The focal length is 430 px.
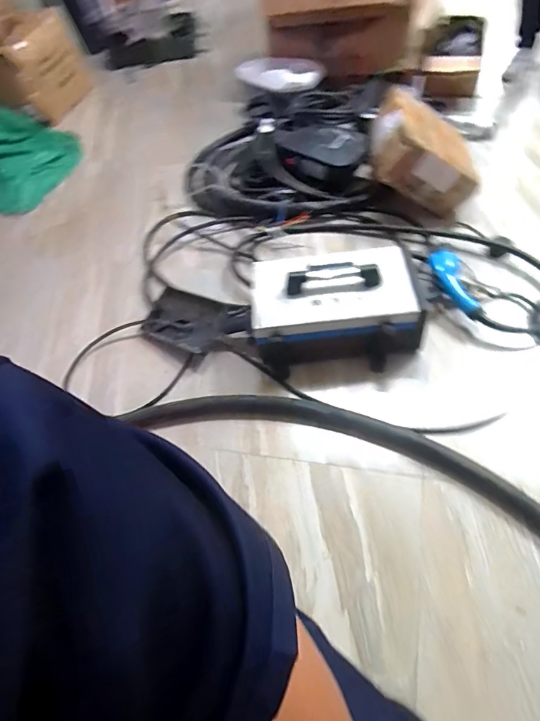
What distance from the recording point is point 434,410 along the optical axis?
3.425 feet

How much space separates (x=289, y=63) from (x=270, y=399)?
1738 mm

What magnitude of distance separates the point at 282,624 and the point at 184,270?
136.0 centimetres

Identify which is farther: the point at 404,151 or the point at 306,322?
the point at 404,151

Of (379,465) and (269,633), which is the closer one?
(269,633)

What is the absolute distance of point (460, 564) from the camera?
2.606 ft

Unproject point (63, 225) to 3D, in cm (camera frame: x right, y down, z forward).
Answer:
(-76.9, -50.6, 174.9)

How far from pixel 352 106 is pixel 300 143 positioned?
30.7 cm

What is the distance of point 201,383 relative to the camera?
1.19 metres

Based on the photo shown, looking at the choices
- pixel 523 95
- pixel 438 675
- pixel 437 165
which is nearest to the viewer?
pixel 438 675

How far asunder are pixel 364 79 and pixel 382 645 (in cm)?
223.6

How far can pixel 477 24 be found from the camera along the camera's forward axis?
7.132 ft

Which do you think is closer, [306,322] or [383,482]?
[383,482]

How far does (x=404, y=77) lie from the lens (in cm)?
200.3

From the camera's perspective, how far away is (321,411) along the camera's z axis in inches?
40.42

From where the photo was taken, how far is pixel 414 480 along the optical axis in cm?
90.4

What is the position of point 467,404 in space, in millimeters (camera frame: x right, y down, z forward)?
(500, 112, 1036)

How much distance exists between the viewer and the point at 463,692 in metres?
0.71

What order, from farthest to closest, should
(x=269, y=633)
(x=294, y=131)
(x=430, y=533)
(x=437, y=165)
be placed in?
(x=294, y=131)
(x=437, y=165)
(x=430, y=533)
(x=269, y=633)

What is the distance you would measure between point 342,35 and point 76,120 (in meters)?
1.45

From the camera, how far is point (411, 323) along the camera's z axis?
1.01 metres

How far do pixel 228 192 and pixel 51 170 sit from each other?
3.495ft

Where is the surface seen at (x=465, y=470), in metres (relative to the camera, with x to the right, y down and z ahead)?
(0.428, 0.241, 0.896)
